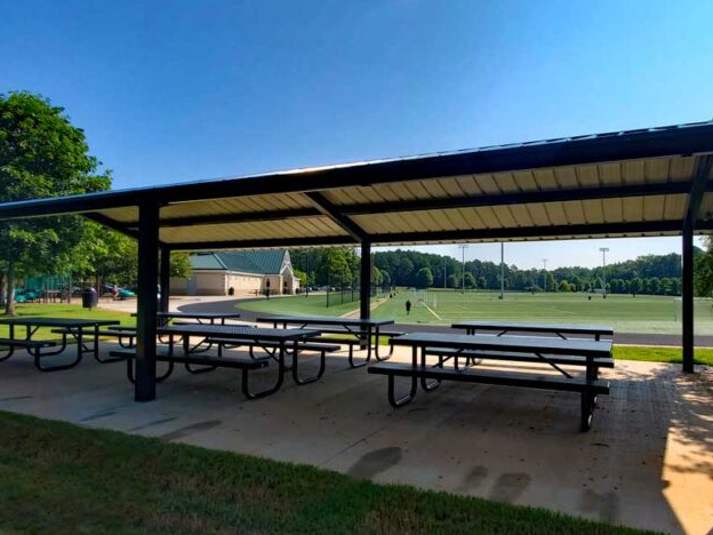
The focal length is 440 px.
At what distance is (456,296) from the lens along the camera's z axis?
59.3 m

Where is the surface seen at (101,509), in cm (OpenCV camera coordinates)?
(-163, 159, 325)

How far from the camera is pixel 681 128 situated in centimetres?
316

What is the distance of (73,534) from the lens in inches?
116

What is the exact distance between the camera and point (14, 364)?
9.65m

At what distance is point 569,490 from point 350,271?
52114 mm

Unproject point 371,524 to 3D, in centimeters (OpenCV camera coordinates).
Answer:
(13, 160, 279)

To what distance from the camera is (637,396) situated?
5.72 metres

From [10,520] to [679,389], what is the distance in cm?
757

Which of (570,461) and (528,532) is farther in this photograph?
(570,461)

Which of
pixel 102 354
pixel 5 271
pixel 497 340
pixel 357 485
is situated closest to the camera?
pixel 357 485

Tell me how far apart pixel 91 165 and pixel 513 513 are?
28625 mm

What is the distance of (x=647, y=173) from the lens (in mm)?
5381

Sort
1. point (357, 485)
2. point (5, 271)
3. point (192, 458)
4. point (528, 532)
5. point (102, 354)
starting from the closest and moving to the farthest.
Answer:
point (528, 532)
point (357, 485)
point (192, 458)
point (102, 354)
point (5, 271)

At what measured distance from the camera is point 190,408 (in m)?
5.94

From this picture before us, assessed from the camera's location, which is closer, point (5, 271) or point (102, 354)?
point (102, 354)

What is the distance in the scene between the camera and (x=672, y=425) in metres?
4.44

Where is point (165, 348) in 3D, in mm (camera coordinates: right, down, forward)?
(-3665, 1602, 9579)

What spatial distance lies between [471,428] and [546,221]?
15.8 feet

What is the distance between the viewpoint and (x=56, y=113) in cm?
2521

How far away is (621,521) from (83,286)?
55487mm

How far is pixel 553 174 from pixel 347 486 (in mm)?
4674
